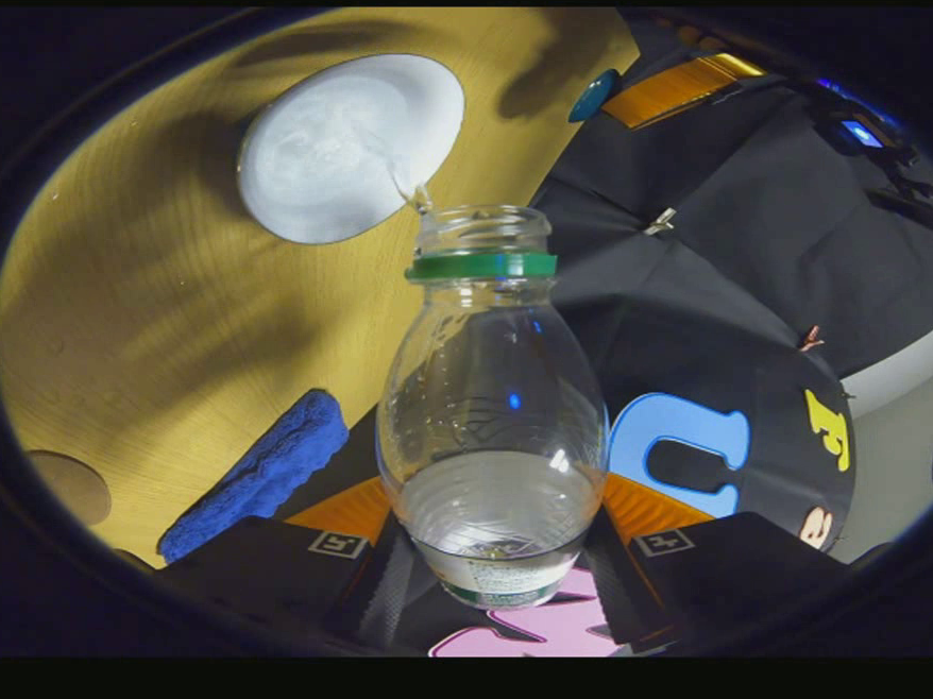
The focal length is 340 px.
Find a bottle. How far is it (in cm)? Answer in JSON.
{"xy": [490, 416], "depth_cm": 7.6}
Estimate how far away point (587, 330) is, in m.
0.586
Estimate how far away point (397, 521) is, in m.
0.090
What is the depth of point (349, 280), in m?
0.281
